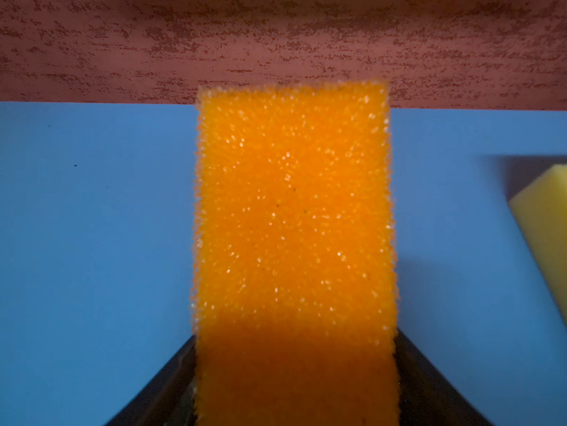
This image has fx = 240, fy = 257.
Question: Compute the norm of the vector from pixel x=150, y=261 to the orange sponge @ x=295, y=206.
Answer: 96 mm

Question: Estimate depth: pixel x=460, y=28.
Answer: 257 mm

Question: Now determine: pixel x=507, y=114 or the orange sponge @ x=295, y=206, which is farther from the camera?
Answer: Pixel x=507, y=114

Question: Has pixel x=473, y=85 got more than 500 mm of space between it and the camera?
Answer: No

